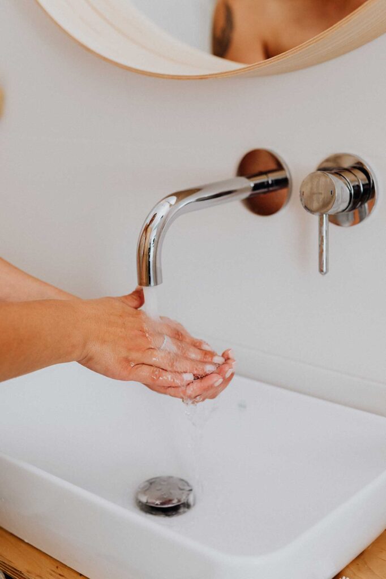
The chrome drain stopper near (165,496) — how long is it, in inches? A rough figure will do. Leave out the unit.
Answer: 2
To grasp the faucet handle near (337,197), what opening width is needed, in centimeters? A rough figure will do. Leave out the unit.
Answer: 7
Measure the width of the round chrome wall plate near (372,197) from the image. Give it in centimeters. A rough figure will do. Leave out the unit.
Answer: 7
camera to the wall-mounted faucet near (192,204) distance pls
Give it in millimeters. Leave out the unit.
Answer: 1039
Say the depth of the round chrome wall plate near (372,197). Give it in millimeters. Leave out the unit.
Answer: 1064
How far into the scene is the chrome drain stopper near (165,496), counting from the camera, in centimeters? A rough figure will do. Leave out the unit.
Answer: 107
